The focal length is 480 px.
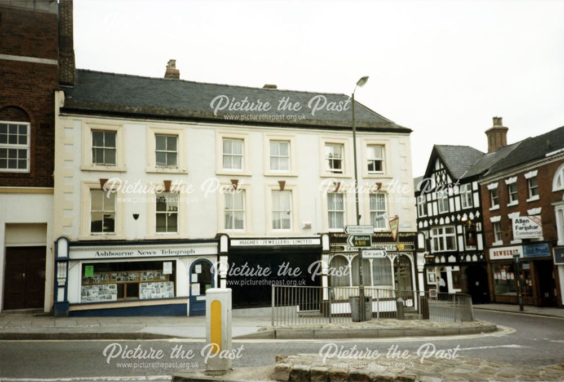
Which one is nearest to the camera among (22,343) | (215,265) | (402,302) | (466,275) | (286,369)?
(286,369)

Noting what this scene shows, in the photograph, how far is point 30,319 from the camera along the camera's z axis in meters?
16.6

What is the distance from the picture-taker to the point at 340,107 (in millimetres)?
26422

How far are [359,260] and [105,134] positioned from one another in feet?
39.6

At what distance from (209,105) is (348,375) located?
742 inches

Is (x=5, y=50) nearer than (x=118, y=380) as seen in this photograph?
No

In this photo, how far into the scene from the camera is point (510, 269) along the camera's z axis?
33.6m

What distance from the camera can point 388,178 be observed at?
24438 mm

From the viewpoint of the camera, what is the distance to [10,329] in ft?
43.3

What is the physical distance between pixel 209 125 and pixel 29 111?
7.54m

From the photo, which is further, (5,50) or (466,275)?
(466,275)

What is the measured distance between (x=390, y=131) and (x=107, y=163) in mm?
13923

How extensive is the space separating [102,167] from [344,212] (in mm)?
11360

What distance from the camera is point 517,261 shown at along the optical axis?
90.0 feet

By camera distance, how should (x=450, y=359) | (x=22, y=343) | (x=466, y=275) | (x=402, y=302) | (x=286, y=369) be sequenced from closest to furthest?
(x=286, y=369) → (x=450, y=359) → (x=22, y=343) → (x=402, y=302) → (x=466, y=275)

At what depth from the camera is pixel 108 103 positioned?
2092cm

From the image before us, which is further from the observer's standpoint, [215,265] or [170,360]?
[215,265]

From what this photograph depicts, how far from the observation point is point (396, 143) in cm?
2497

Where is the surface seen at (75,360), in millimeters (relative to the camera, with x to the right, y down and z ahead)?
(-3973, 3257, 9195)

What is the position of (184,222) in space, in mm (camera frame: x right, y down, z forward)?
(-4292, 1381, 21109)

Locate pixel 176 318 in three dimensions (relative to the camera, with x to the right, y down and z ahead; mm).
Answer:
(-4143, 5031, 18844)

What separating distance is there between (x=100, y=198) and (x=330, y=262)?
10.8 m

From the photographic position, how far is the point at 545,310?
90.9ft
